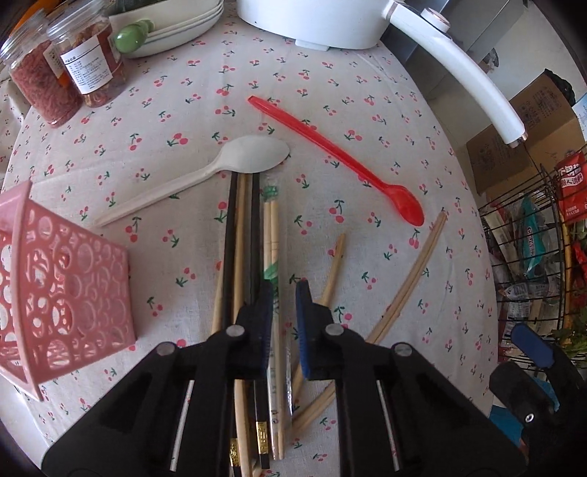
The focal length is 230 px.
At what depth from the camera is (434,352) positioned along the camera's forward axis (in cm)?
13.7

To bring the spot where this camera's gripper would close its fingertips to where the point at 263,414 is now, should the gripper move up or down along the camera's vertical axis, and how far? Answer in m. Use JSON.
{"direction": "down", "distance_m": 0.074}

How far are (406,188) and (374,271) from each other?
0.260ft

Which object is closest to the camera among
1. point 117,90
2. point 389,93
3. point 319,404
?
point 319,404

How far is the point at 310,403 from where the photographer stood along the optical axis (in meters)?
0.117

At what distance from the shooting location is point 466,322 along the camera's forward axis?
14.8cm

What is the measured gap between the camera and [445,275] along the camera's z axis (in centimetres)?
15.6

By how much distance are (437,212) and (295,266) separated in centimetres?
14.1

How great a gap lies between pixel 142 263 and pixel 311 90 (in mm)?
197

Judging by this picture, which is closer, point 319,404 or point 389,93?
point 319,404

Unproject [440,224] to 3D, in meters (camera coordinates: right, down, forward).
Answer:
(0.141, -0.006, 0.167)

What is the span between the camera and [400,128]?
0.187m

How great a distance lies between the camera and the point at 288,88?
0.175 metres

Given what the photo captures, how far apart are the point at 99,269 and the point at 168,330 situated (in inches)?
2.20

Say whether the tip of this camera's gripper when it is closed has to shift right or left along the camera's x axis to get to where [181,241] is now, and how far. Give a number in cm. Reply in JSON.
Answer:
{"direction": "left", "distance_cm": 6.4}

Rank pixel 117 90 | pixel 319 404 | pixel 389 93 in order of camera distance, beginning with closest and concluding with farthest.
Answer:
pixel 319 404 < pixel 117 90 < pixel 389 93

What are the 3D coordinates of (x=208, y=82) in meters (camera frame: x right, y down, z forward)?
(-0.067, -0.133, 0.163)

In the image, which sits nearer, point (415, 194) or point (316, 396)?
point (316, 396)

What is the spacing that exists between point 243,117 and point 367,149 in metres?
0.104

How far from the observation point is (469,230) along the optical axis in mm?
174

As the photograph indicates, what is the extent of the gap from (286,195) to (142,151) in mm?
115

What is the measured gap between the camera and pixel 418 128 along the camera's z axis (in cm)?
19.4

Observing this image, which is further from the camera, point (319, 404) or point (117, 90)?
point (117, 90)

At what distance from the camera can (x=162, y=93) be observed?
0.501 ft

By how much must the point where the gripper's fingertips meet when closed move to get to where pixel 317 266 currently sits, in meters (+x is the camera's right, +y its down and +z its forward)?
(0.022, -0.012, 0.011)

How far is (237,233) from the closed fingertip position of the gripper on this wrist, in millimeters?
44

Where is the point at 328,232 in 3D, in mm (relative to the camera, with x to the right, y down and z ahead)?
(29, 1, 148)
